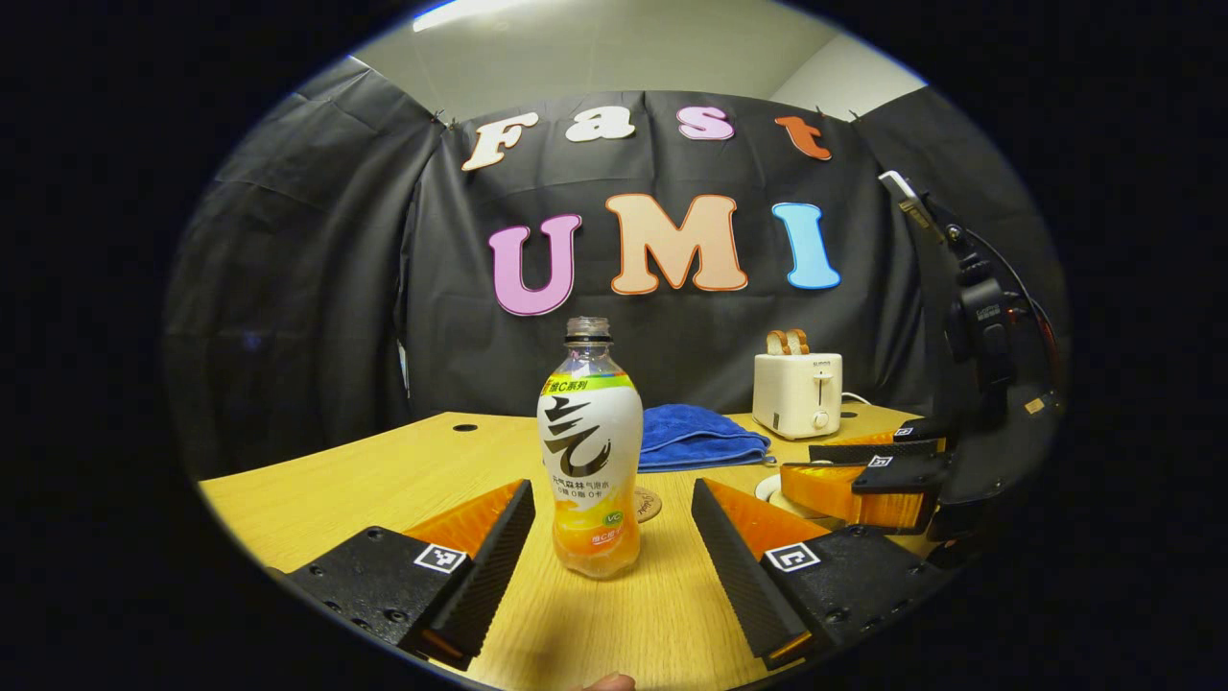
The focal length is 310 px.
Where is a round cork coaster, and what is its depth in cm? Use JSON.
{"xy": [646, 497], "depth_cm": 28.8}
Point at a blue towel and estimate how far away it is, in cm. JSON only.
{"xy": [693, 438], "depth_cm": 40.8}
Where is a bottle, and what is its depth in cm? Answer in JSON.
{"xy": [590, 409], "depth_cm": 14.5}
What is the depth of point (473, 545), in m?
0.078
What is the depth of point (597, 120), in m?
0.776
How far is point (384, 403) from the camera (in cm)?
71.9
